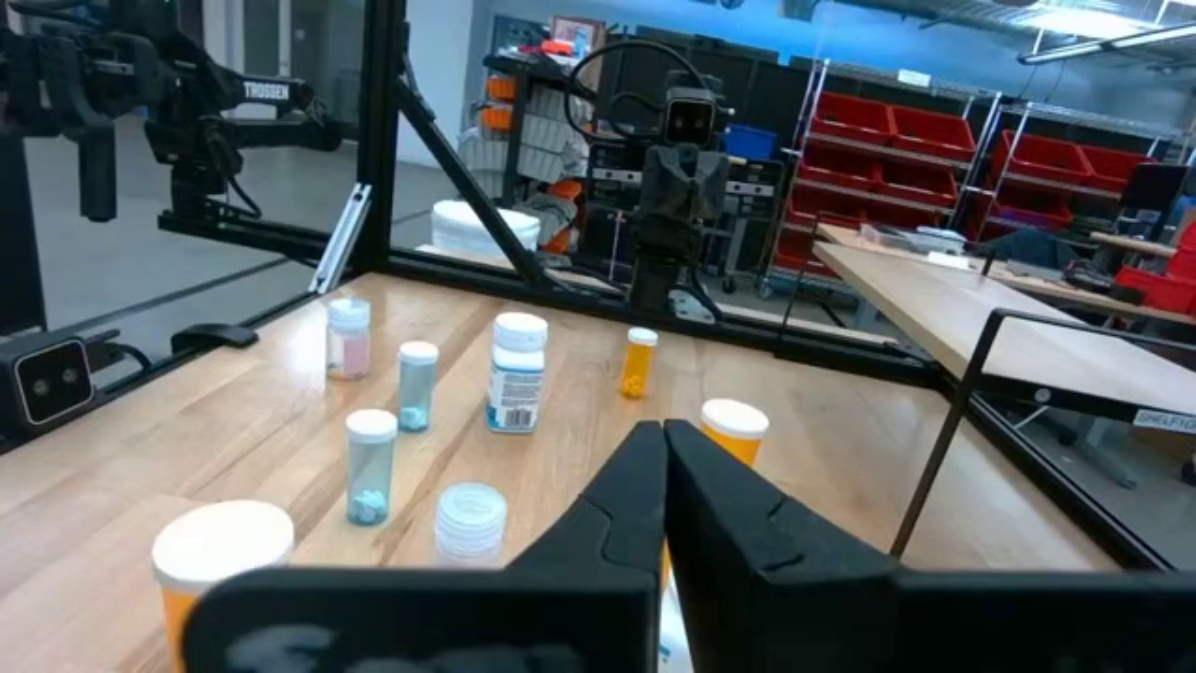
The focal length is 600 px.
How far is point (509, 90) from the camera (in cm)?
256.7
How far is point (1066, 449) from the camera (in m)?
2.826
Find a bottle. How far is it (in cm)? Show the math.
Position in the image: (520, 329)
Edges: (511, 433), (522, 313)
Size in the image = √((522 − 511)² + (433 − 313)²) = 121 px
Real size ≈ 9.0 cm
Depth = focal length × real size / size in the image = 600 × 9.0 / 121 = 44.6 cm
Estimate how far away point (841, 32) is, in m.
4.279
